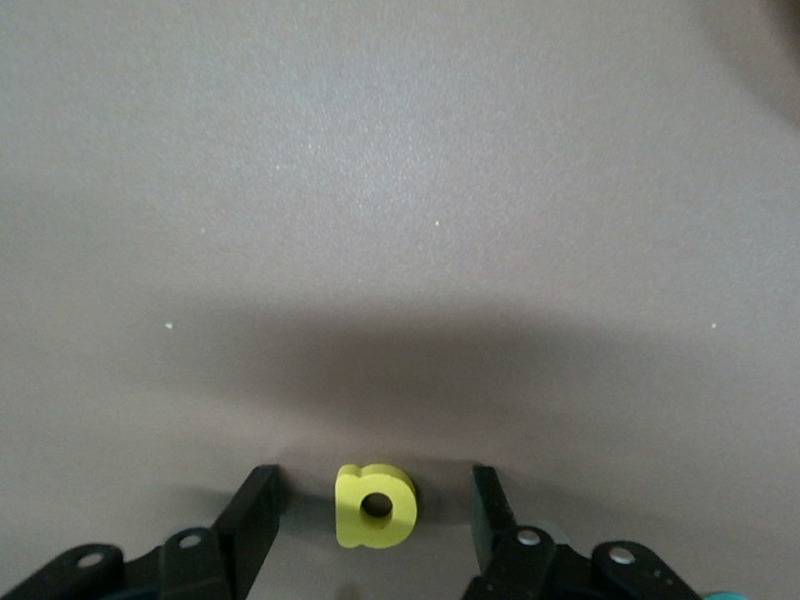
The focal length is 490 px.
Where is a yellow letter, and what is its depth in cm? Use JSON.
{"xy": [359, 528], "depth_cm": 14.9}
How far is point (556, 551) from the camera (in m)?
0.113
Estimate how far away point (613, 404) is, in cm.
14.9
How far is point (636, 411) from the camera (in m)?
0.150
